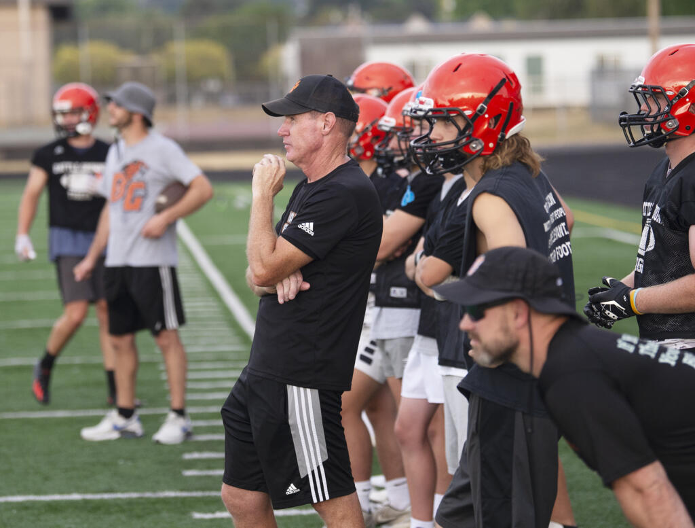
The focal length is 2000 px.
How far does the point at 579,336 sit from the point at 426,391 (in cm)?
417

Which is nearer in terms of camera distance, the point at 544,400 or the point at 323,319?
the point at 544,400

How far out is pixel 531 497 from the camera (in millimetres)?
6949

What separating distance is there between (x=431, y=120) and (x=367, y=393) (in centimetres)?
301

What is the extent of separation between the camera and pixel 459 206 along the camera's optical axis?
8148 mm

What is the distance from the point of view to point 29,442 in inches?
551

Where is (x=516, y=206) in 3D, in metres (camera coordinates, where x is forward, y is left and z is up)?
(7.21, -0.61, 0.21)

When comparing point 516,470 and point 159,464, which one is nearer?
point 516,470

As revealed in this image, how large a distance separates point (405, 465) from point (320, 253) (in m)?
2.60

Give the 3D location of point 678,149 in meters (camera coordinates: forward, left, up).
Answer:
(8.23, -1.36, 0.47)

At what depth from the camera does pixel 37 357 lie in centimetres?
1945

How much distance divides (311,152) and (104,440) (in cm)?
654

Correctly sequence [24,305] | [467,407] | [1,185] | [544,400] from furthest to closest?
[1,185], [24,305], [467,407], [544,400]

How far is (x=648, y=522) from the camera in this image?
211 inches

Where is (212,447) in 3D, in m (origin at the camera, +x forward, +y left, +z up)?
(13.72, 0.92, -1.25)

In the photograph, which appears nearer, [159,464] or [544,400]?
[544,400]

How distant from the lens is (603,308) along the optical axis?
27.6 ft

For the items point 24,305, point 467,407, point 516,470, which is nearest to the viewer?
point 516,470

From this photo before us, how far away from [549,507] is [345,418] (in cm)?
380

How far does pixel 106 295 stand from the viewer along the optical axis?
14.3 metres

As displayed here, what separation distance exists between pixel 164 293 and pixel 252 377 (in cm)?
615

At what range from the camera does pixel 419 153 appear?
27.1ft

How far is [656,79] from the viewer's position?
834cm
